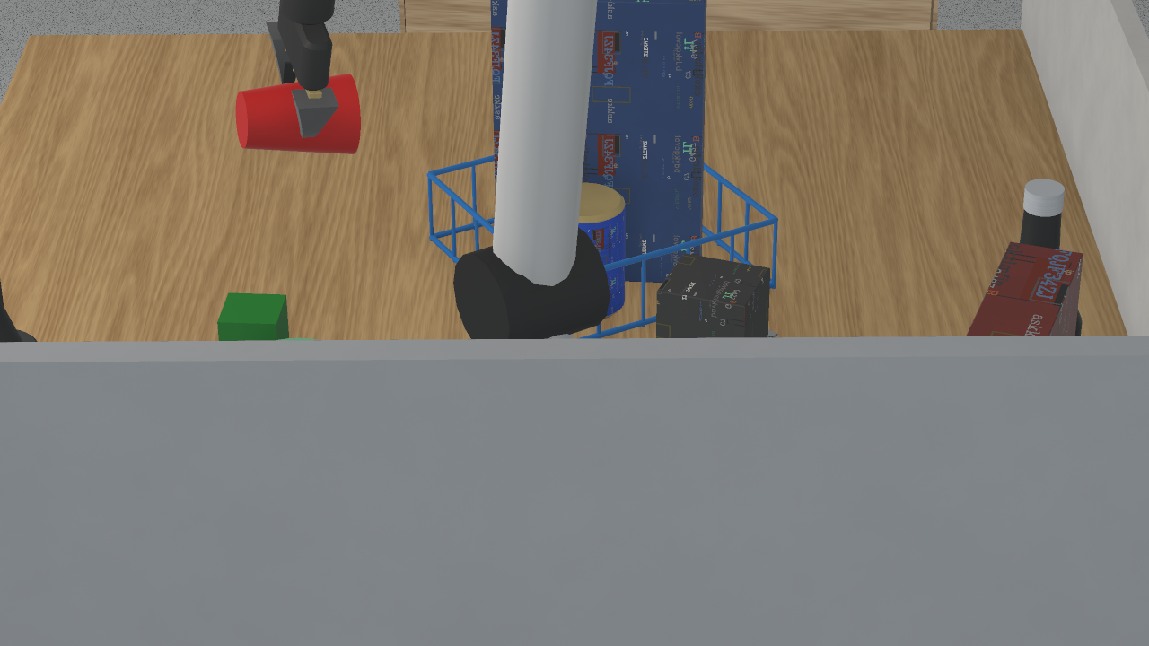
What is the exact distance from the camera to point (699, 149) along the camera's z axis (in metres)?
2.495

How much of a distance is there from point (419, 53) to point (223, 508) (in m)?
1.639

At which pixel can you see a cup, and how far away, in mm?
(280,121), 2578 mm

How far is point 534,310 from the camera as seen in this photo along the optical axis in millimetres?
2250

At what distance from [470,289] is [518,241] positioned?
7.8 centimetres

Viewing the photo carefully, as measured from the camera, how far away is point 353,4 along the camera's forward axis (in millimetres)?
5146

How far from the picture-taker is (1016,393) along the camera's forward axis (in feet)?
4.573

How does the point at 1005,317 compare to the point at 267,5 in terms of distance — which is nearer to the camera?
the point at 1005,317

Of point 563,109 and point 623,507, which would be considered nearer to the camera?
point 623,507

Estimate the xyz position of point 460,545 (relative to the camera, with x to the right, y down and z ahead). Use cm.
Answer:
(-6.0, 11.8, 144.2)

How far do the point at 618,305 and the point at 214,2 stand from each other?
280.4cm

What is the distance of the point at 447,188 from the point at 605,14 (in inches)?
9.95

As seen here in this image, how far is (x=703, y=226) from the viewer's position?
104.43 inches

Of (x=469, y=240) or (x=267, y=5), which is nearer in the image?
(x=469, y=240)

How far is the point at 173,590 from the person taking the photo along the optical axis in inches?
57.34

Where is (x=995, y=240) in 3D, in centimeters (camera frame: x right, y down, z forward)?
(40.7, -8.0, 263.9)

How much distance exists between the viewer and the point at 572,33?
2.110 metres

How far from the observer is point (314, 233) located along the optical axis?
2.659m
